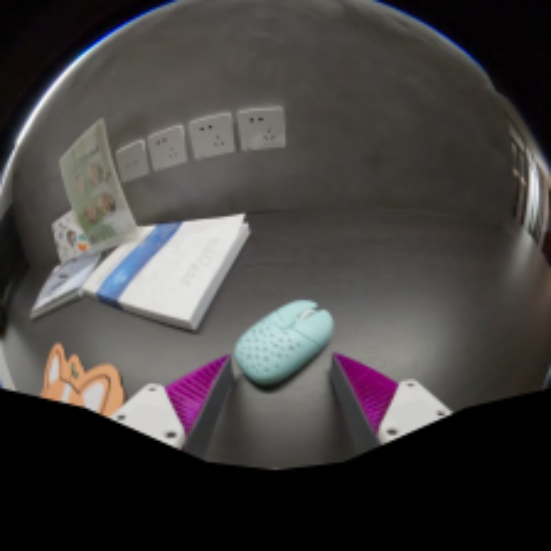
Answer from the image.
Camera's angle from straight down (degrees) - 50 degrees
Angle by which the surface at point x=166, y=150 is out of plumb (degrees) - 0 degrees
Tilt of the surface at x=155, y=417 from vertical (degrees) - 51 degrees
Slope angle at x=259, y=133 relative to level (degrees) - 89 degrees
